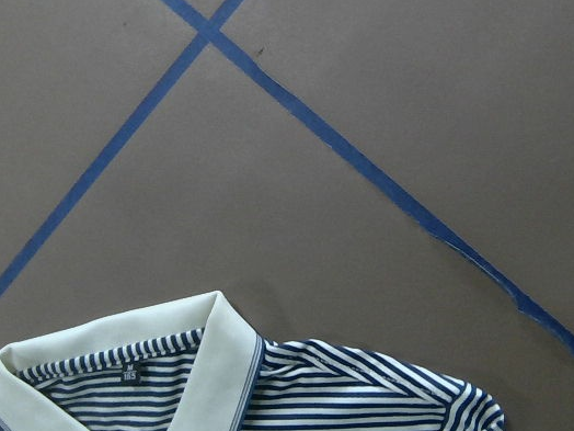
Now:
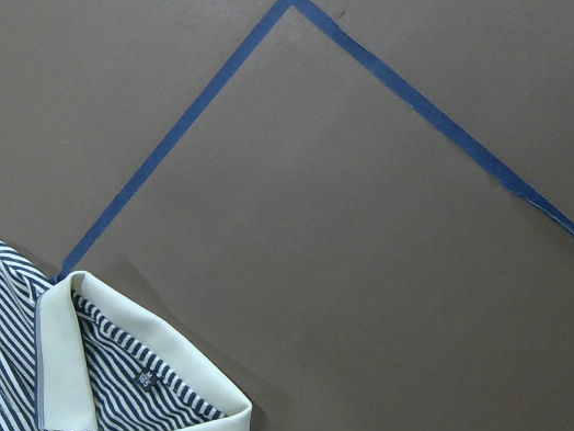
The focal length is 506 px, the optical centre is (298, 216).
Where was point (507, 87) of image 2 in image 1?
[424, 127]
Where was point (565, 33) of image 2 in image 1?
[478, 74]
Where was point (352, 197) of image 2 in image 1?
[273, 240]
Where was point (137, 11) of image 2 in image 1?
[51, 46]
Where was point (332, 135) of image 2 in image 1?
[252, 176]
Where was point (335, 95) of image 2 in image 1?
[255, 135]
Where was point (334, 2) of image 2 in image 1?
[252, 40]
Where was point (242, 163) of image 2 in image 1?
[161, 205]
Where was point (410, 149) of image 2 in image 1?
[330, 190]
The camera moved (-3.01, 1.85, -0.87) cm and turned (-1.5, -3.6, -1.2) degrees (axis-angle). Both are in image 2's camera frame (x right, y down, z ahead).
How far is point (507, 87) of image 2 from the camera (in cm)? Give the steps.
Match in image 1: (424, 127)
Lens distortion: small
Corrected for the turn = (424, 127) rotated by (1.5, 3.6, 1.2) degrees = (461, 115)
Disparity in x = 461 - 507 = -46 px
Pixels from centre = 461 - 298 = 163 px
Depth = (focal length * move right - pixels from centre * move ahead) / disparity = (506 * (-3.01) - 163 * (-0.87)) / (-46) = (-1523.06 - (-141.81)) / (-46) = -1381.25 / (-46) = 30.0 cm
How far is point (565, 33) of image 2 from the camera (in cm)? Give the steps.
Match in image 1: (478, 74)
Lens distortion: small
Corrected for the turn = (478, 74) rotated by (1.5, 3.6, 1.2) degrees = (519, 60)
Disparity in x = 519 - 565 = -46 px
Pixels from centre = 519 - 298 = 221 px
Depth = (focal length * move right - pixels from centre * move ahead) / disparity = (506 * (-3.01) - 221 * (-0.87)) / (-46) = (-1523.06 - (-192.27)) / (-46) = -1330.79 / (-46) = 28.9 cm
